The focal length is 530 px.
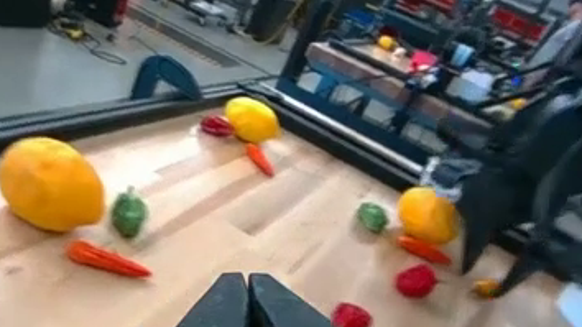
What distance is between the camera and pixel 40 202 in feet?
1.040

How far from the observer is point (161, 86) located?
0.699 meters

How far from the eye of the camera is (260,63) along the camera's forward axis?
17.081 feet

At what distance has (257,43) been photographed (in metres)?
5.829

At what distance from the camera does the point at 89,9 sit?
168.51 inches

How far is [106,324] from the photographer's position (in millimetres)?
287

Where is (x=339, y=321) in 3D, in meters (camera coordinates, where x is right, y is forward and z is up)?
(0.033, 0.375, -0.111)

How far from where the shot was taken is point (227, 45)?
5370 mm

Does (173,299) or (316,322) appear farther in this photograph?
(173,299)

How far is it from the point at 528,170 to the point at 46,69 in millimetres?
3130

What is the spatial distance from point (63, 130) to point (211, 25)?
5.443m

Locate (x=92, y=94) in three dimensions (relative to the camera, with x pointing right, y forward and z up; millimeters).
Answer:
(-1161, 3019, 409)

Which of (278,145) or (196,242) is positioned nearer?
(196,242)

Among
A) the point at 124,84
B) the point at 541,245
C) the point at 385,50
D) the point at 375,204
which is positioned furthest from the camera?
the point at 124,84

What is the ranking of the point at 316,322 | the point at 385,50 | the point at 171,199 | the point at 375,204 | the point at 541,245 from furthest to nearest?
the point at 385,50 → the point at 375,204 → the point at 541,245 → the point at 171,199 → the point at 316,322

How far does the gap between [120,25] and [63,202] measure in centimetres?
458.9

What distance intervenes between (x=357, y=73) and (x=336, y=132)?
100.1 centimetres

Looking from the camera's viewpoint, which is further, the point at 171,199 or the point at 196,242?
the point at 171,199

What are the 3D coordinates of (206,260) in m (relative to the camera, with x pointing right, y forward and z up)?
(-0.064, 0.391, -0.073)

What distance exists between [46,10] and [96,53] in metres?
0.447

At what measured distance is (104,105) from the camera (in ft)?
1.734

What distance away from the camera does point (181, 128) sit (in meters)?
0.609

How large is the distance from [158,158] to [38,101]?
8.053ft
